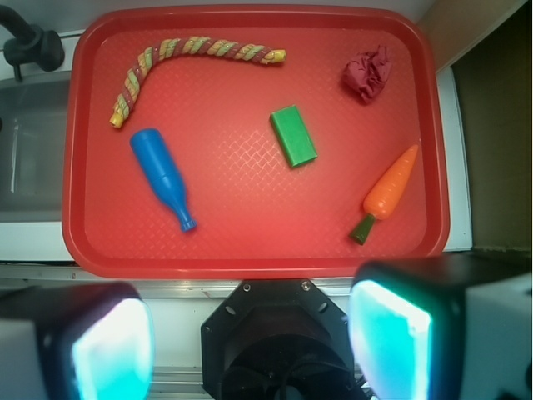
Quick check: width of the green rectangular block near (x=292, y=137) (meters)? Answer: Just about 0.031m.
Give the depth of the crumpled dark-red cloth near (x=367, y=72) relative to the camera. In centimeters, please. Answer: It's about 28.0cm away.
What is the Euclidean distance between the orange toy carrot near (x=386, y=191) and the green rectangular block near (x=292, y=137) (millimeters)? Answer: Looks like 113mm.
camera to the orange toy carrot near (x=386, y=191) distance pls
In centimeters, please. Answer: Roughly 28.2cm from the viewpoint.
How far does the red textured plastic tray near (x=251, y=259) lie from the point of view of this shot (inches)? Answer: About 11.4in.
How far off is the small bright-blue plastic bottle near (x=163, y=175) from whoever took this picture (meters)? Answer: I'd estimate 0.265m.
